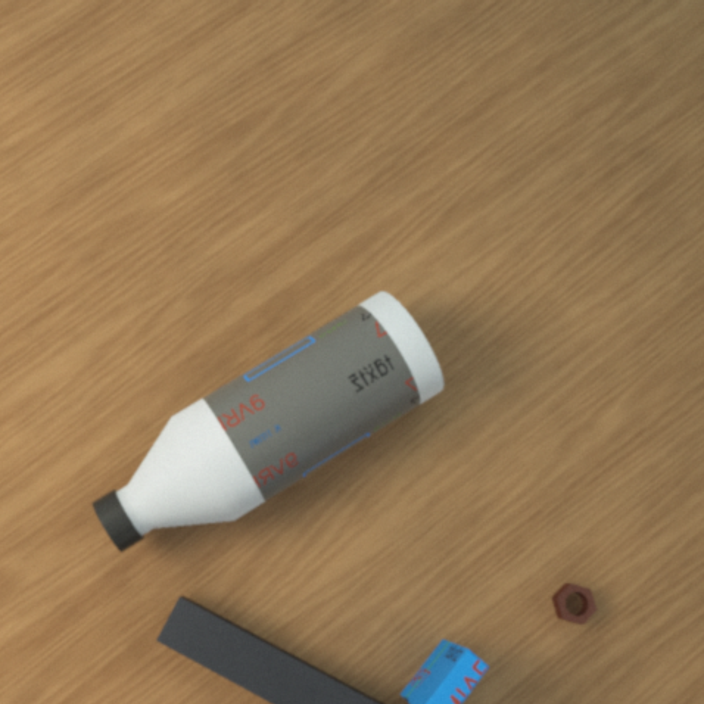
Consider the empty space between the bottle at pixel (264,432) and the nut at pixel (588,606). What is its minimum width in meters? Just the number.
0.124
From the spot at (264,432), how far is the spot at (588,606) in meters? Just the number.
0.200
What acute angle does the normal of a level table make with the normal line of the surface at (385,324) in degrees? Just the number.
20
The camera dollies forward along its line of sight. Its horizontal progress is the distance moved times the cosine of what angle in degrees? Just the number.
76
